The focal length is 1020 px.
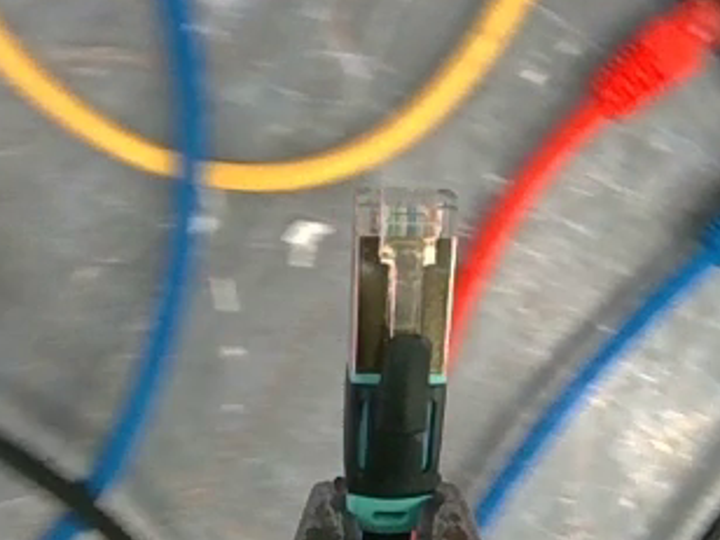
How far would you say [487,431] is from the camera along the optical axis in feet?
0.787

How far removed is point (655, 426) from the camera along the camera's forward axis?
24.4 cm

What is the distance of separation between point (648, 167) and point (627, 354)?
0.148 feet

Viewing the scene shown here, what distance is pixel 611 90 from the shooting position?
228 millimetres

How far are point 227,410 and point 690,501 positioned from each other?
117 millimetres

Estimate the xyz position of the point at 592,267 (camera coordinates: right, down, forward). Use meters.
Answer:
(0.056, 0.000, 0.242)

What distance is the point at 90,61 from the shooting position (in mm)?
229

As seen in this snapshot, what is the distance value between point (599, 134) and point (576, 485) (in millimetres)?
84

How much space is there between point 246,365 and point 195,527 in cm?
3.9

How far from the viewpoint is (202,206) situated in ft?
0.760

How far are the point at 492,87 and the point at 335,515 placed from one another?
0.457 feet

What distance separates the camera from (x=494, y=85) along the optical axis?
0.239 metres

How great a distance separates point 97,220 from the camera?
230 millimetres

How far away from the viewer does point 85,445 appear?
23.0 cm

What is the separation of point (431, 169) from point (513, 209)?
0.070 feet

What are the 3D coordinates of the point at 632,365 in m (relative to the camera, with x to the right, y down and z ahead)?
(0.067, 0.024, 0.244)

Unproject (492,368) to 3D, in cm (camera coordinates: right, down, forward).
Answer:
(3.2, 2.4, 24.0)

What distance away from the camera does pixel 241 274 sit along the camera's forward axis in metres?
0.233

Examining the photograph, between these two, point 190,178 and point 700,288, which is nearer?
point 190,178
